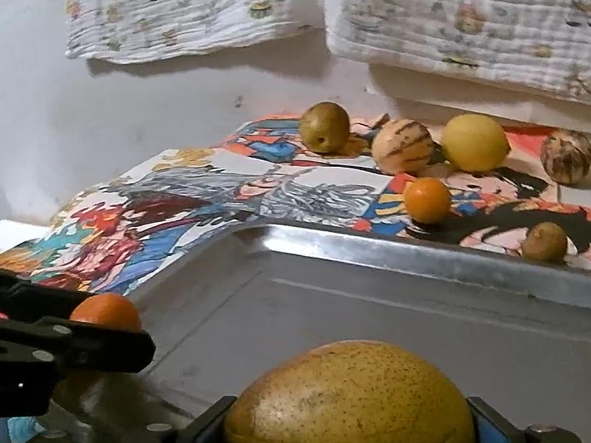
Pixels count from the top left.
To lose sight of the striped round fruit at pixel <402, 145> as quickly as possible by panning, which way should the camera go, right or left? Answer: left
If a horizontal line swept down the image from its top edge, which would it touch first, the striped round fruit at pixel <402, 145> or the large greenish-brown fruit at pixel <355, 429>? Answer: the striped round fruit
